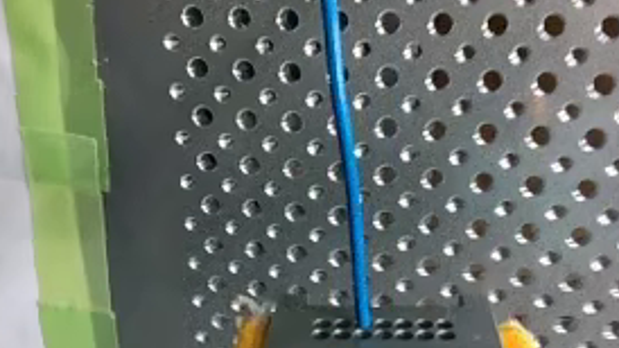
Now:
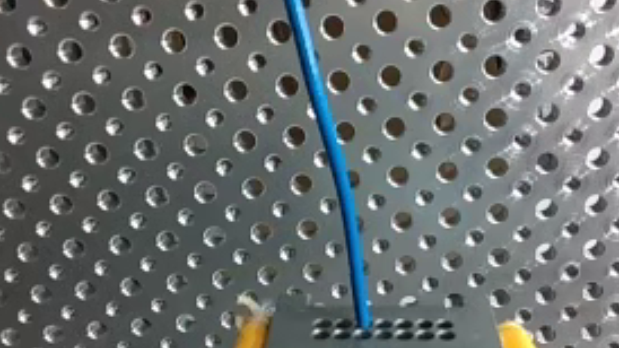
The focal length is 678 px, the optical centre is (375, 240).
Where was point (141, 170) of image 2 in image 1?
[422, 198]
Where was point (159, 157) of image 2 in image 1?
[443, 188]
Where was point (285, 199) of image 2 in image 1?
[558, 249]
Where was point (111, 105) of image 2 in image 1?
[411, 132]
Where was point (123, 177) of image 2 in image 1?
[403, 201]
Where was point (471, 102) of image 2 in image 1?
out of view
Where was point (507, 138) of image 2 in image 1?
out of view
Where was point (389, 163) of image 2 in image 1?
out of view
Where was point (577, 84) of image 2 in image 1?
out of view
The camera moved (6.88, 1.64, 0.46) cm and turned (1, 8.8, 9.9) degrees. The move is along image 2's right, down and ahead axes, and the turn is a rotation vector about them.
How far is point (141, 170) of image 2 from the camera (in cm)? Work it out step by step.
Same point in image 1: (422, 198)
Lens distortion: small
With the camera's turn undone = (422, 198) rotated by (-1, -8.8, -9.9) degrees = (311, 211)
Parallax in x = 311 - 141 = 170 px
Pixels from centre = 311 - 375 = -64 px
Depth = (focal length * move right - pixels from centre * move ahead) / parallax = (678 * 6.88 - (-64) * 0.46) / 170 = (4664.64 - (-29.44)) / 170 = 4694.08 / 170 = 27.6 cm
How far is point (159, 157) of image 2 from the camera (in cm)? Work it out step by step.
Same point in image 1: (443, 188)
Lens distortion: small
With the camera's turn undone = (443, 188) rotated by (-1, -8.8, -9.9) degrees = (330, 198)
Parallax in x = 330 - 159 = 171 px
Pixels from centre = 330 - 375 = -45 px
Depth = (focal length * move right - pixels from centre * move ahead) / parallax = (678 * 6.88 - (-45) * 0.46) / 171 = (4664.64 - (-20.7)) / 171 = 4685.34 / 171 = 27.4 cm
